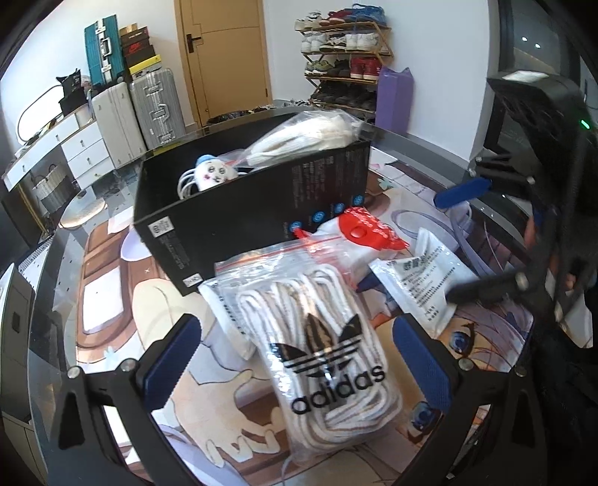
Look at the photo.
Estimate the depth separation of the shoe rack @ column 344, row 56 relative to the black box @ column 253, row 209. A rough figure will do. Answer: Around 1.07 m
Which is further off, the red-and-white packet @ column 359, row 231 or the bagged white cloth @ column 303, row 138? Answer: The red-and-white packet
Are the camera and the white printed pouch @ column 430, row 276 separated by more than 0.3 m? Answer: No
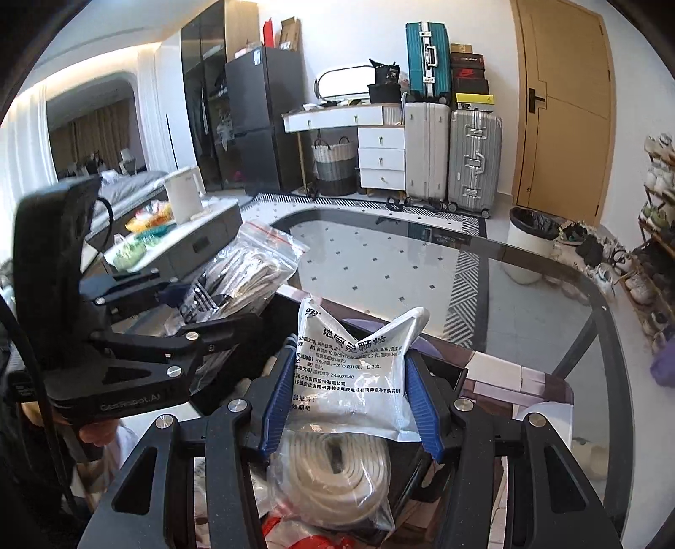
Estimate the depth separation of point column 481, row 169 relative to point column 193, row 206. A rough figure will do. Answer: Around 0.43 m
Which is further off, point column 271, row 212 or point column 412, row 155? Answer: Point column 271, row 212
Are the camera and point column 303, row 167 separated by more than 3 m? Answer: No
